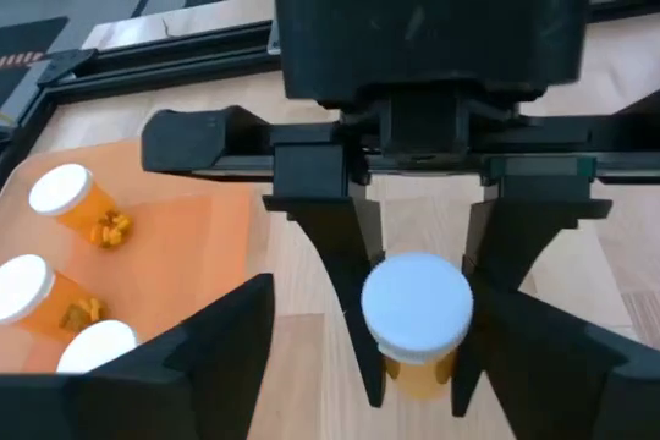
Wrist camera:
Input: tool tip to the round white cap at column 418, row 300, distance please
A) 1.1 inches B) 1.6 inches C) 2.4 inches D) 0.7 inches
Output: D
